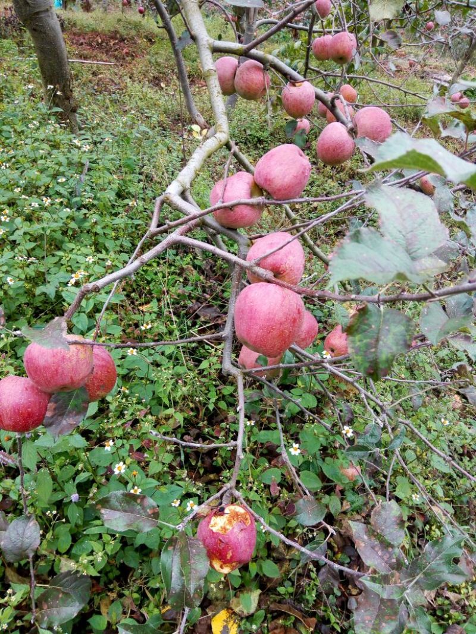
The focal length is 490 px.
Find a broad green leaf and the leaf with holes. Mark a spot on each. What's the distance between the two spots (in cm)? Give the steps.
Broad green leaf: at (408, 219), depth ~ 38.6 cm
Leaf with holes: at (184, 570), depth ~ 50.6 cm
Difference across the image ~ 38.6 cm
Depth difference = 50.6 - 38.6 = 12.0 cm
Distance = sqrt(difference across the image**2 + depth difference**2) = sqrt(38.6**2 + 12.0**2) = 40.4 cm
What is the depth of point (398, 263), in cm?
36.1
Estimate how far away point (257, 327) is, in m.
0.59
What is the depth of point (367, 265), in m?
0.35
